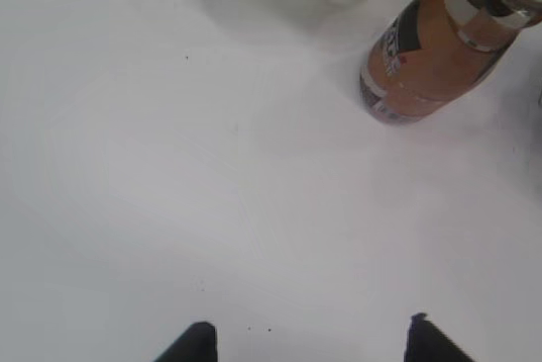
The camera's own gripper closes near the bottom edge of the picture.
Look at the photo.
the coffee near 434,56 above/below tool axis (wrist cam): Up 6.3 cm.
the coffee near 434,56 left/right of gripper: Right.
